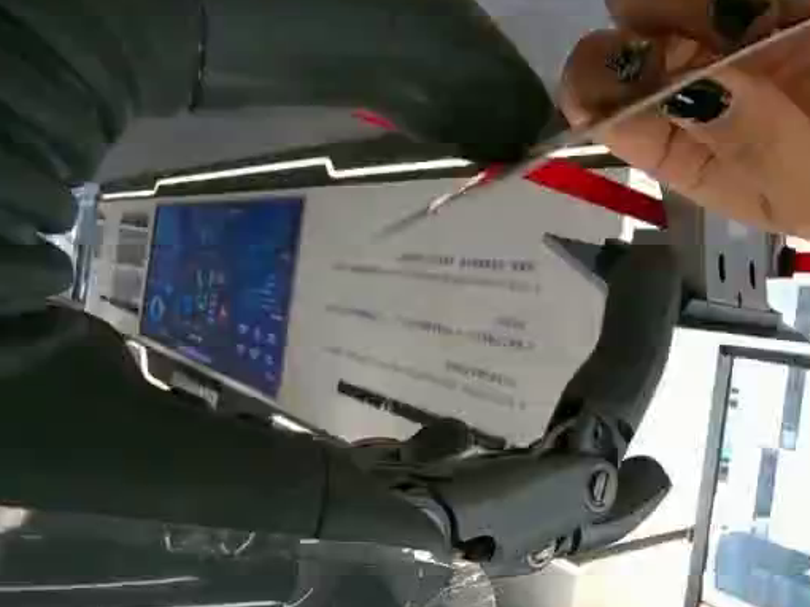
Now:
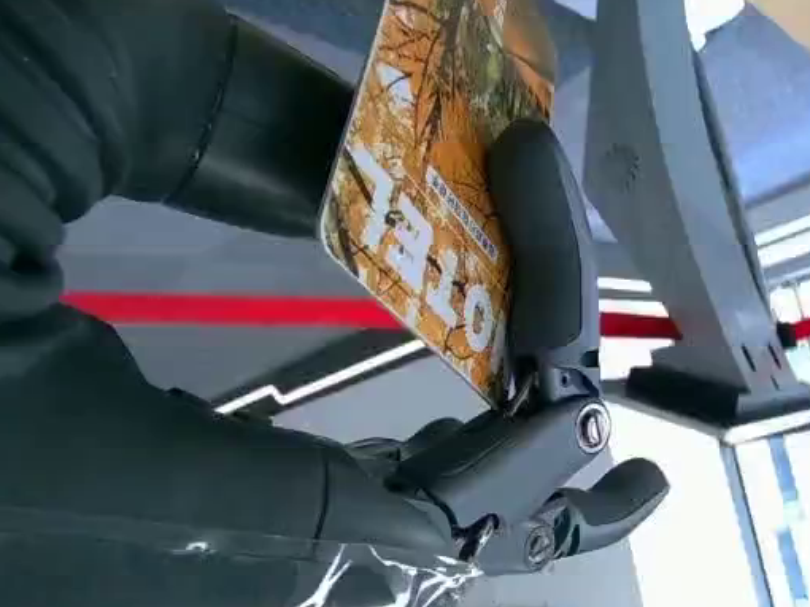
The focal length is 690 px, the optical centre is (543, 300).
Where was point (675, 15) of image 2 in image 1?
out of view
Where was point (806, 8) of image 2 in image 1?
out of view
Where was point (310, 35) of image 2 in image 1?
out of view
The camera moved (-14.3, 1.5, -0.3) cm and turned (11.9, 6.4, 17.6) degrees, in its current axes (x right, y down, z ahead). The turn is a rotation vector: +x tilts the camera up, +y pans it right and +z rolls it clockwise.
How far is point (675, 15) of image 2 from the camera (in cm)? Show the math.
Match in image 1: out of view, so can't triangulate
Depth: about 140.6 cm
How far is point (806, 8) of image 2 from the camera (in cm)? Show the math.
Match in image 1: out of view, so can't triangulate
Depth: about 48.0 cm
